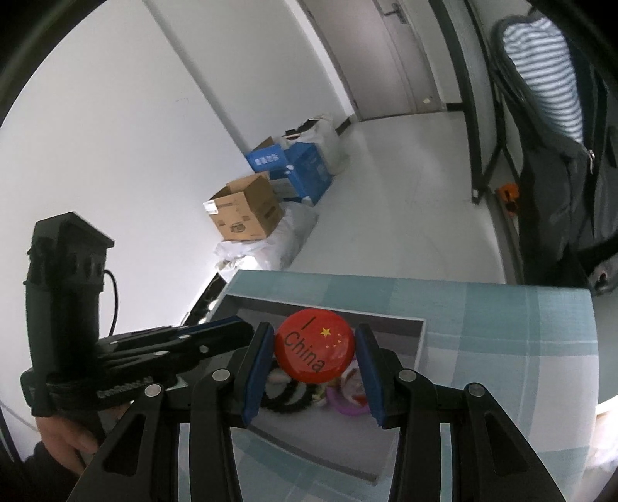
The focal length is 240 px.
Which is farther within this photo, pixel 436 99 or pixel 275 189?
pixel 436 99

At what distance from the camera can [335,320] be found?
4.90 inches

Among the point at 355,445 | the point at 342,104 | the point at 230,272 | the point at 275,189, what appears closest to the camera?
the point at 355,445

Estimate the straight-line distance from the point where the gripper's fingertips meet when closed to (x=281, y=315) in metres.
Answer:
0.082

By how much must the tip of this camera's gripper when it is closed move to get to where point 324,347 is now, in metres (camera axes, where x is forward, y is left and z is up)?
(-0.016, -0.003, -0.003)

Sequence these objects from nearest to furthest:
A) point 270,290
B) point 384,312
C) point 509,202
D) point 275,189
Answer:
point 384,312 < point 270,290 < point 509,202 < point 275,189

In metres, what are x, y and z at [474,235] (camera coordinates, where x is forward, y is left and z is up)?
(0.688, -0.551, 0.110)

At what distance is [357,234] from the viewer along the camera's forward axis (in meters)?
0.943

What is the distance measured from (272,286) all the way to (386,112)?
2.261 meters

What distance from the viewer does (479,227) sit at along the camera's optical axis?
70.0 cm

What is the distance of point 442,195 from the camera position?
2.920 ft

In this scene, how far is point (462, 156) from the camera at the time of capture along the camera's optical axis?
1.012m

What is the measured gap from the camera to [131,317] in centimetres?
74.5

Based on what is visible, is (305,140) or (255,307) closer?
(255,307)

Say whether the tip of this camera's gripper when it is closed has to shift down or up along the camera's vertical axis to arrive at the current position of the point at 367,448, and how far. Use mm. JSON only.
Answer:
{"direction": "down", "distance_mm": 92}

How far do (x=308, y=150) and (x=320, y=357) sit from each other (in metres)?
1.198

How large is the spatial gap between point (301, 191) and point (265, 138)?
45.6 centimetres

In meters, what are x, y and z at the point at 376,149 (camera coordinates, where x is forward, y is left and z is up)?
(1.434, -0.406, 0.796)

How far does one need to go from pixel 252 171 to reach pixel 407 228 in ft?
2.752

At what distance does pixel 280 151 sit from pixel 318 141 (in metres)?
0.291

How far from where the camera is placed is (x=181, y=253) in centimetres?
91.3

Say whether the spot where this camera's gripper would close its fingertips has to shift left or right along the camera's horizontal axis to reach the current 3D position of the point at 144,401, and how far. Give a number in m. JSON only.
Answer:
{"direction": "left", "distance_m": 0.060}

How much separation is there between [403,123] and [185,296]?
1985 millimetres

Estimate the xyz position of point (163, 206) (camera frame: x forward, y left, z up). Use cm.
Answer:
(81.8, 62.8, 25.1)

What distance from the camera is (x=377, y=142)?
151.1 centimetres

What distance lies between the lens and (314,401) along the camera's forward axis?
0.171 metres

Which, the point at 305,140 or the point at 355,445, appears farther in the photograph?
the point at 305,140
